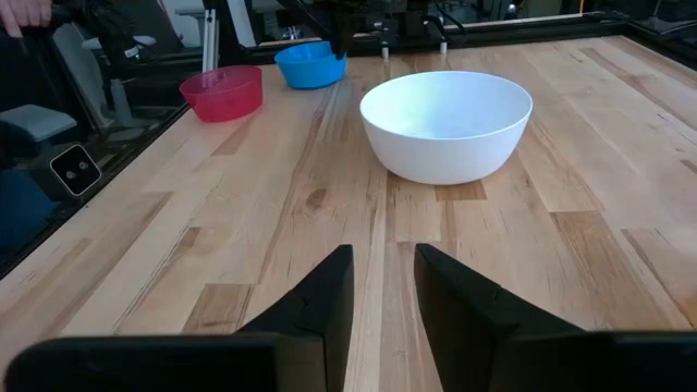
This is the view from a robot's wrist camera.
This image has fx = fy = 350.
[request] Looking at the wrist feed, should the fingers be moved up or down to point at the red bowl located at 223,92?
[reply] up
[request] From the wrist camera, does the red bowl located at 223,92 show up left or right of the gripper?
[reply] left
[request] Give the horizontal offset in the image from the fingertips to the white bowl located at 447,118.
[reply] right by 0.095 metres
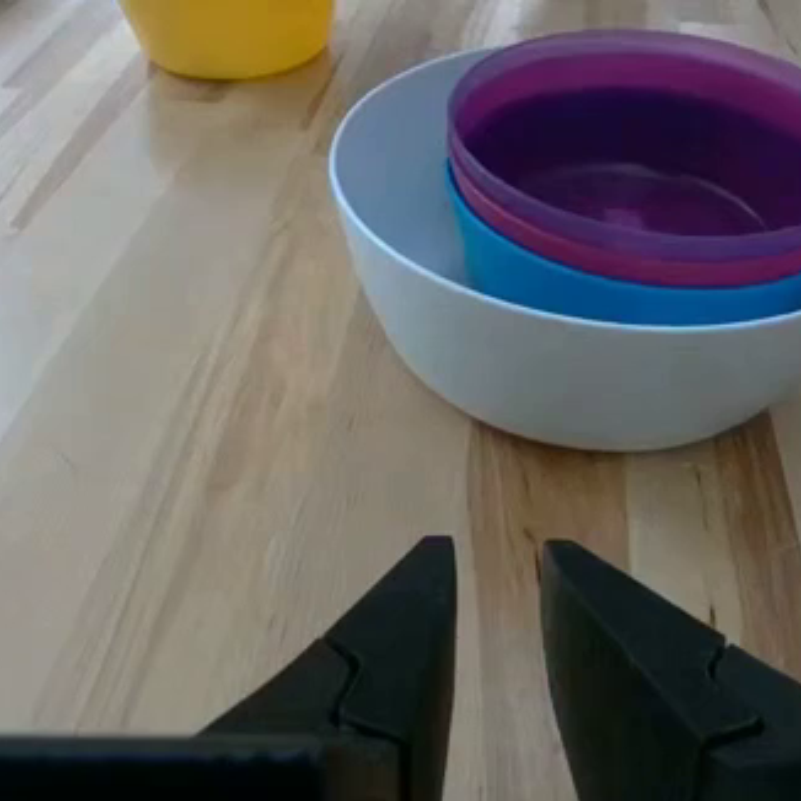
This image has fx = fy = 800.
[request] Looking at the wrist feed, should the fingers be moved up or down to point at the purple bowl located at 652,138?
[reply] up
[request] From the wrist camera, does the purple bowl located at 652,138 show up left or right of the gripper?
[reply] right
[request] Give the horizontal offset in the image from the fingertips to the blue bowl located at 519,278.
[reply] right by 0.012 metres
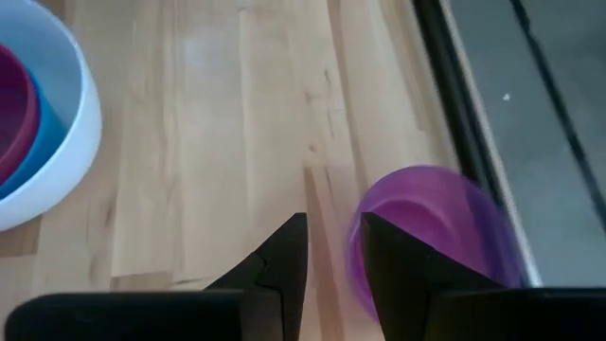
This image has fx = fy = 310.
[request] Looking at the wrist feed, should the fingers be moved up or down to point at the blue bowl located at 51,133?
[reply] up
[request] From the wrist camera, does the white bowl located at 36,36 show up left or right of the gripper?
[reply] left
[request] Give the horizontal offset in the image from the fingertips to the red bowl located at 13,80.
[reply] left by 0.189 metres
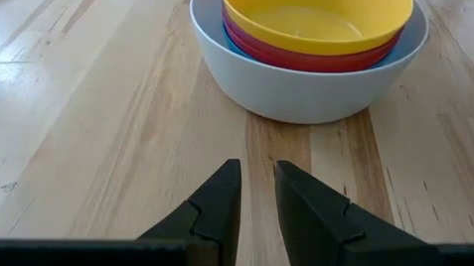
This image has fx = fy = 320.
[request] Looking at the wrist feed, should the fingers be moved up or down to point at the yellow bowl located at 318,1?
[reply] up
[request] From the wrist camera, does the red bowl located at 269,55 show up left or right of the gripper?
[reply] right
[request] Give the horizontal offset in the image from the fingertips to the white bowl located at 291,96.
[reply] right by 0.025 metres
